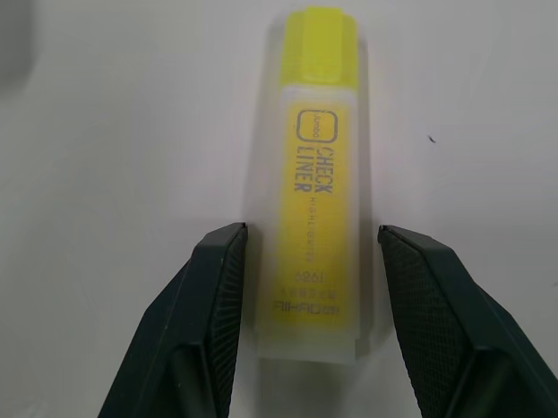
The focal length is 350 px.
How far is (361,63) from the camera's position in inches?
5.01

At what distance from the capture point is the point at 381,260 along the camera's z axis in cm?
10.6

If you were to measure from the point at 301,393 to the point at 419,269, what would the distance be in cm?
4.6

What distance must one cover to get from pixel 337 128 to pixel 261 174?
0.03 metres

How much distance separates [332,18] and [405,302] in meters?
0.09

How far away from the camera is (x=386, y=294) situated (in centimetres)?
10.2

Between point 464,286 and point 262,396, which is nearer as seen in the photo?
point 464,286

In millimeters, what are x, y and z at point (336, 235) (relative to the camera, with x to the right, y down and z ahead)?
(15, 7, 90)

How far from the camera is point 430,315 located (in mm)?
71

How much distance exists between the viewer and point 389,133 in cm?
11.9

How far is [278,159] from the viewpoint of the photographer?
0.324 feet

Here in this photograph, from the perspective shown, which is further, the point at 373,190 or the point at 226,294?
the point at 373,190

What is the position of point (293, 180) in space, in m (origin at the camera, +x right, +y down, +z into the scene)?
(0.004, -0.008, 0.095)

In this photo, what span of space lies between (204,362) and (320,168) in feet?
0.19

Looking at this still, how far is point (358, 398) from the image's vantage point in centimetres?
9.2

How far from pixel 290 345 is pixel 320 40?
91 millimetres

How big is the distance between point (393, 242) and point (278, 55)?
0.260 feet

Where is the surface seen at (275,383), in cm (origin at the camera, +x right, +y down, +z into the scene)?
(-0.1, 4.6, 9.3)

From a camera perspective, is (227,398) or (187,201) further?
(187,201)

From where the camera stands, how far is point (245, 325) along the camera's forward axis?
0.317 feet

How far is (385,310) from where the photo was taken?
100 millimetres
